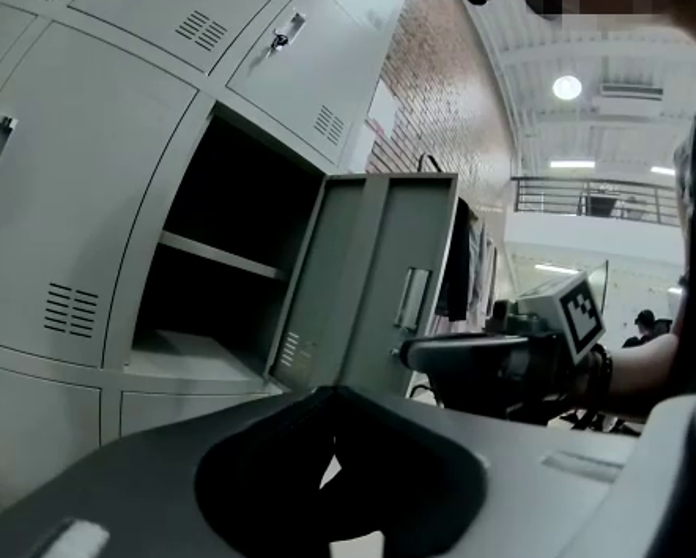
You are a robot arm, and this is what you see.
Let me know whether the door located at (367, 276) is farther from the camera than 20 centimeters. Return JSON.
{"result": true}
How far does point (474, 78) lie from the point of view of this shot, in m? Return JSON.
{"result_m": 2.453}
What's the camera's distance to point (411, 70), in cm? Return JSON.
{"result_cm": 143.5}
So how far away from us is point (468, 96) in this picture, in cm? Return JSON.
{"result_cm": 228.0}
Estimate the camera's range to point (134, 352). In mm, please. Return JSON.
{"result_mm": 306}
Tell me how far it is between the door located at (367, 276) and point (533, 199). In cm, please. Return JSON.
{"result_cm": 547.8}
